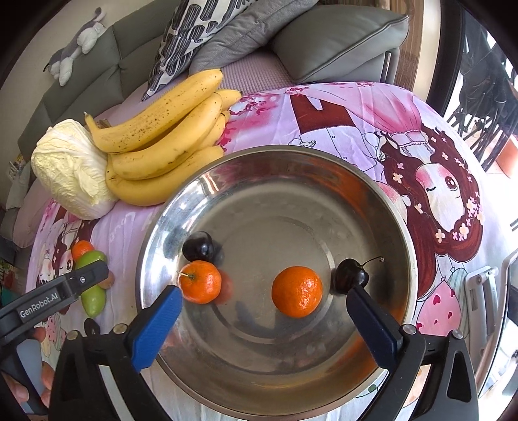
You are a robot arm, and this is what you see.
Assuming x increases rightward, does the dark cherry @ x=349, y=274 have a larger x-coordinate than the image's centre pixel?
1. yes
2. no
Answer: 1. yes
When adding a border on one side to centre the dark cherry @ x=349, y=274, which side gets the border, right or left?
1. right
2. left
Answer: 1. right
